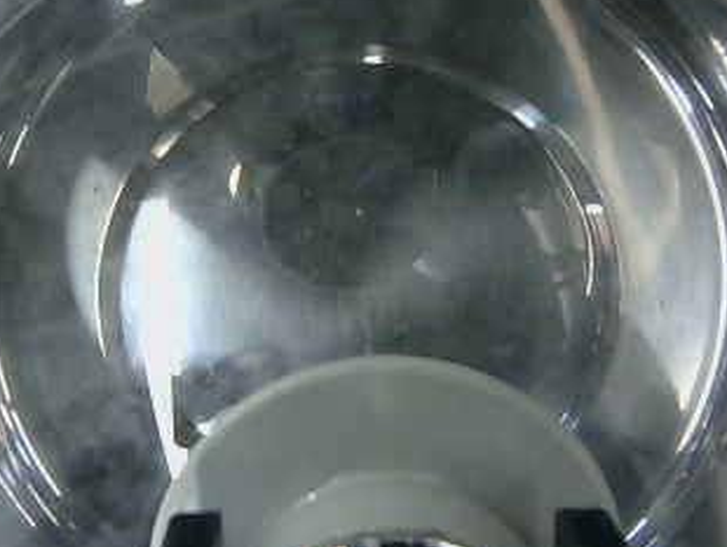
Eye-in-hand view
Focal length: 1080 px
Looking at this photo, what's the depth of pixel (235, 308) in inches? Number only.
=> 11.0
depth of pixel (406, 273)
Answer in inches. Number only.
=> 11.0
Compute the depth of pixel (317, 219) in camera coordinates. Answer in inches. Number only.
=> 10.8
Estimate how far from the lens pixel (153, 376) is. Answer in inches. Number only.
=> 10.9
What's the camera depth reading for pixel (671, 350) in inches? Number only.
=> 10.7
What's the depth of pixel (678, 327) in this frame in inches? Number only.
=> 10.6
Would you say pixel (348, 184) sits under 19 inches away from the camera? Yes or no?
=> Yes.
